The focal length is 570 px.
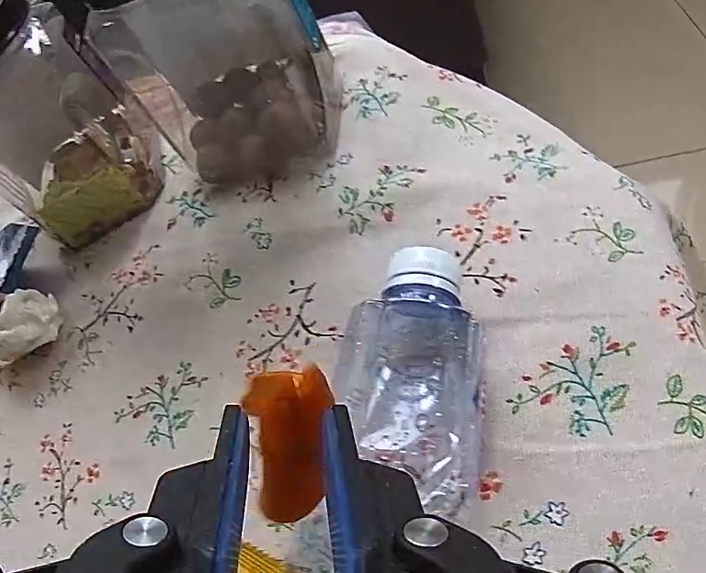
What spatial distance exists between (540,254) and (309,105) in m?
0.146

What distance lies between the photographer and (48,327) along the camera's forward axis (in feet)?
0.999

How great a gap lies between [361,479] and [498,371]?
5.89 inches

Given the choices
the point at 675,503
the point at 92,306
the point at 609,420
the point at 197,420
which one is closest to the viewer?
the point at 675,503

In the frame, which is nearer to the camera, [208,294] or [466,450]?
[466,450]

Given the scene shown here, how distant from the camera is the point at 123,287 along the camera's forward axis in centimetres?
31.6

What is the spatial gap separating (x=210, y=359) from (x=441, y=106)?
7.71 inches

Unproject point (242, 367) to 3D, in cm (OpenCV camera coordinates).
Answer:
(-5.3, 4.0, 27.0)

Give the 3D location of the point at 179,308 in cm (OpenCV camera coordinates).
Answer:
(-9.4, 1.2, 29.8)

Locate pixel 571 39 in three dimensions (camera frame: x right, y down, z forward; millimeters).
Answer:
(297, -324, 663)

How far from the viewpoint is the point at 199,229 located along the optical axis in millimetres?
321

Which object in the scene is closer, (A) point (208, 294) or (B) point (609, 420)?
(B) point (609, 420)

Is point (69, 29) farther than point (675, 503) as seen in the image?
Yes

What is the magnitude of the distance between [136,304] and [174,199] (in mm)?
74

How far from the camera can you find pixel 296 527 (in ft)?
0.732

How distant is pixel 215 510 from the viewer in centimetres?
8.2

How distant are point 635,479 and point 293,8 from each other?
274 millimetres

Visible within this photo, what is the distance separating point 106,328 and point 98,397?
0.043 meters

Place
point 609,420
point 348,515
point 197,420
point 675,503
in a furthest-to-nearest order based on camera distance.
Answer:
point 197,420, point 609,420, point 675,503, point 348,515

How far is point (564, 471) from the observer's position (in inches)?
7.94

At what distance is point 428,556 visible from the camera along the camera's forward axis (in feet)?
0.237

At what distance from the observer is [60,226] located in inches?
13.16

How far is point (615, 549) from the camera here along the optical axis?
18.0 cm
